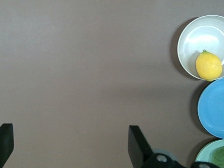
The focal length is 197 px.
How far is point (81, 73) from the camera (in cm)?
62.6
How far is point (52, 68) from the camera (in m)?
0.627
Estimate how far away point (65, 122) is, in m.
0.639
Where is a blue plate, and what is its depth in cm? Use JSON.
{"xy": [222, 107], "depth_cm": 62.1}
